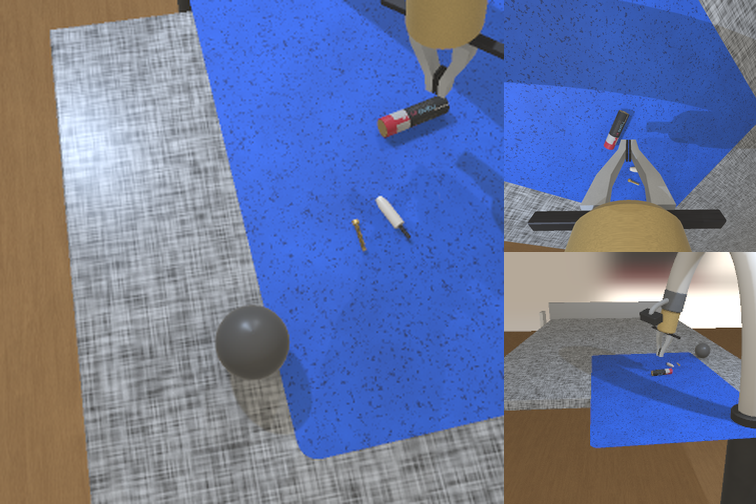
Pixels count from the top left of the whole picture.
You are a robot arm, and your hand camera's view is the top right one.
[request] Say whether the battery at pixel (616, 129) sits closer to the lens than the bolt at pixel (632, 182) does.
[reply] Yes
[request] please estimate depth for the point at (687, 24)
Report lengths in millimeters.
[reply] 154 mm
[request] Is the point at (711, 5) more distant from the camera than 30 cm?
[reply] No
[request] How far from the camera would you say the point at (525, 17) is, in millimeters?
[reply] 119 mm
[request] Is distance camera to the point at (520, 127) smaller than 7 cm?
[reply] No
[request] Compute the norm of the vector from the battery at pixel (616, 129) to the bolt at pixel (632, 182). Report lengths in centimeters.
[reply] 13.0 cm
